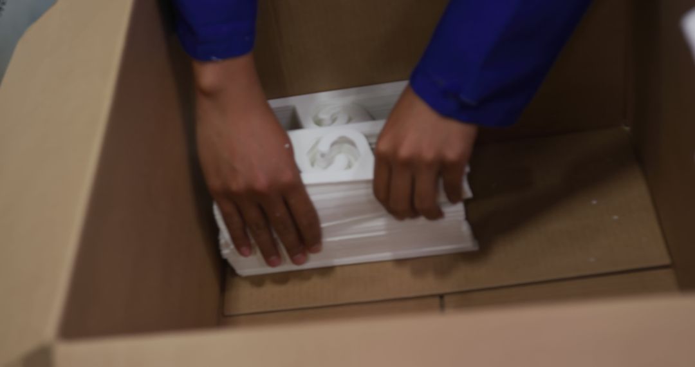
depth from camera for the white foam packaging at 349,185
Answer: 0.857 meters
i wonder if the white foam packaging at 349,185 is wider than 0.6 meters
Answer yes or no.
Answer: No
